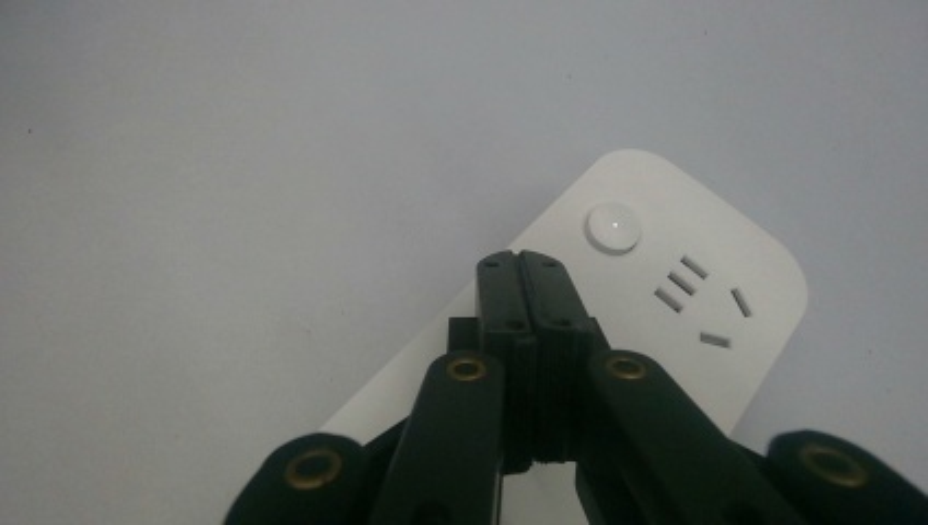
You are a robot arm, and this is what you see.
Operator: Give the position of the power strip in the camera frame (x right, y down, z forward), in centimetres.
Robot: (5.9, 0.5, 12.2)
Operator: Can you work out the 3D position of the round button relative to the camera? Please use x right, y down, z forward and give the numbers in centimetres.
Robot: (4.0, -0.9, 12.6)
